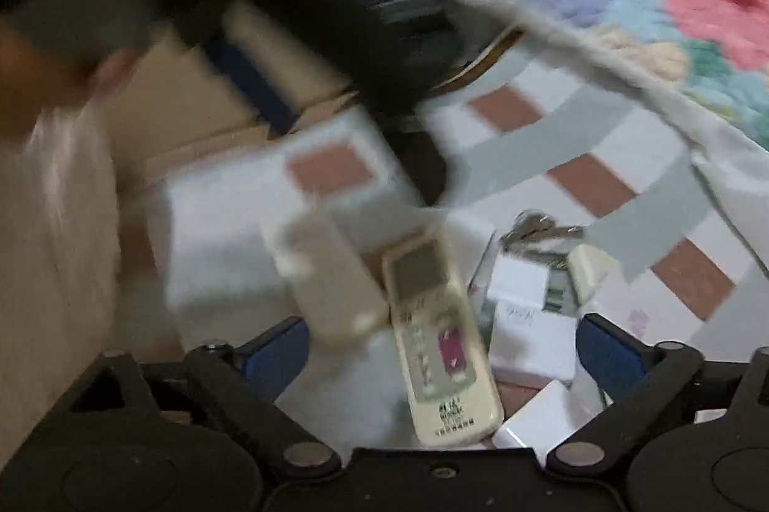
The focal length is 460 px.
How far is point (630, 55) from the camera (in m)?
0.420
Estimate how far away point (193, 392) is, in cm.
7.4
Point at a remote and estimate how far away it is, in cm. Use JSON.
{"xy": [453, 395], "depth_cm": 25.2}
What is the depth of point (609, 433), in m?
0.061
